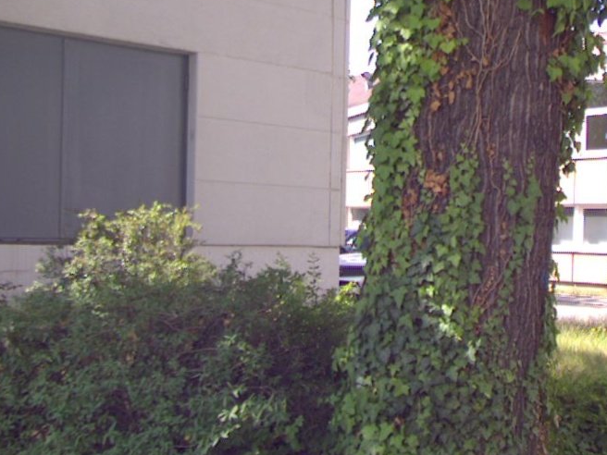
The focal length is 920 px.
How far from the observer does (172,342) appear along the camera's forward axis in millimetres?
4104

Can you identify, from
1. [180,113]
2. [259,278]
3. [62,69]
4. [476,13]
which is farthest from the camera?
[180,113]

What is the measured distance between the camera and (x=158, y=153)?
11.1 meters

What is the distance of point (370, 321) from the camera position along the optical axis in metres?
3.68

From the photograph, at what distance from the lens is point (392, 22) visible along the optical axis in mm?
3714

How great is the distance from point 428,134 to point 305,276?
69.9 inches

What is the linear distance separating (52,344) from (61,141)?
7007 millimetres

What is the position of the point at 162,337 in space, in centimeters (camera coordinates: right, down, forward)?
(-59, 44, 389)

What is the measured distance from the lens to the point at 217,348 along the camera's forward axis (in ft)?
14.6

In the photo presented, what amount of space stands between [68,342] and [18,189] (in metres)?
6.54

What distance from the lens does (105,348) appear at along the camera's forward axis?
3.83 metres

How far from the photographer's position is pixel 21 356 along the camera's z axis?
3.91 metres

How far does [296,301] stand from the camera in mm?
5302

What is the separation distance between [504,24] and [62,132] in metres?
7.65

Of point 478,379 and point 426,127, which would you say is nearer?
point 426,127

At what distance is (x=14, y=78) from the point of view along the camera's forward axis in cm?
1006

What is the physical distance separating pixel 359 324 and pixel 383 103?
873mm

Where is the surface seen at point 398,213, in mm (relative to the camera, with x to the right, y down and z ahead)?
(382, -55, 3657)

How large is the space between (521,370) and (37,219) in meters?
5.47

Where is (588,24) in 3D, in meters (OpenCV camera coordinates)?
(1.30, -0.89, 4.14)

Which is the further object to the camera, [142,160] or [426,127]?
[142,160]

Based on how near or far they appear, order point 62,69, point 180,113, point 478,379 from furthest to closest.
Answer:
1. point 180,113
2. point 62,69
3. point 478,379
